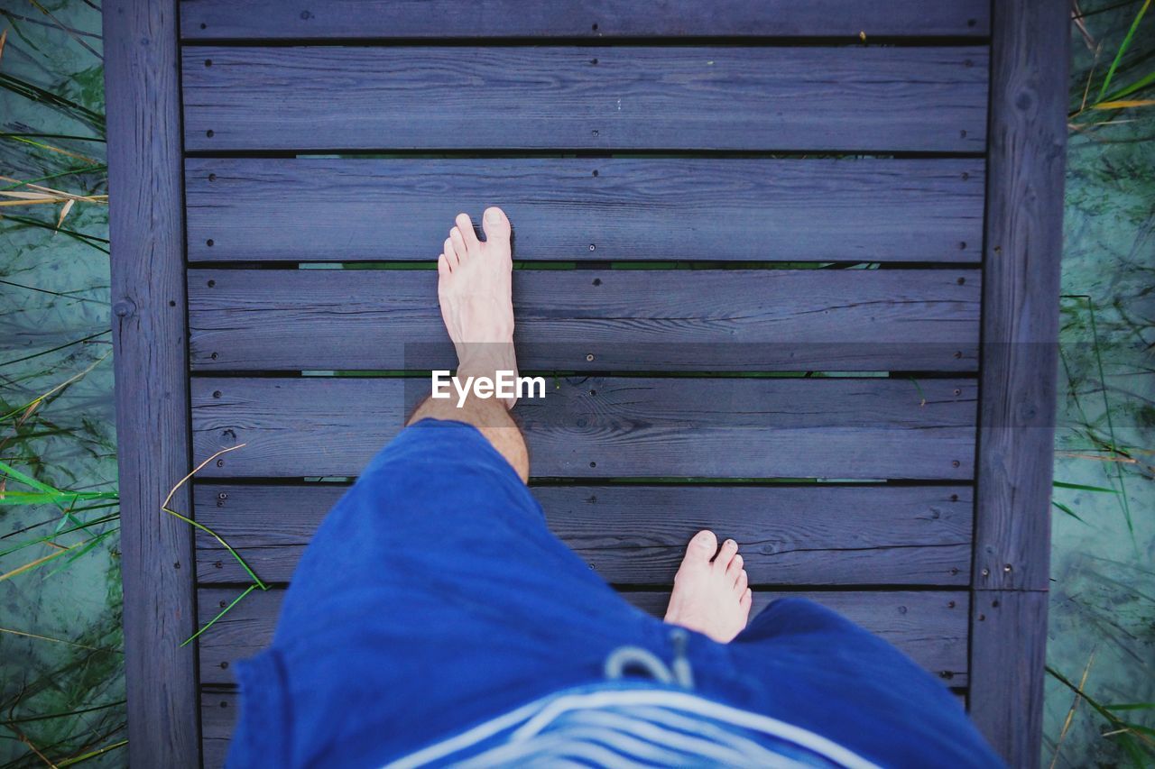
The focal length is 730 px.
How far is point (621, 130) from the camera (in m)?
0.991
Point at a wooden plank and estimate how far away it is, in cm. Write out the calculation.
Position in the image: (586, 98)
Endpoints: (189, 98), (985, 98)
Apparent size = 985 - 189 = 796 px
True size: about 108.0 cm
Distance from the camera = focal length * true size / apparent size = 730 * 108.0 / 796 = 99.0 cm
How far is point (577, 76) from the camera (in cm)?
98.8
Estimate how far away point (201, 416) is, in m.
1.018
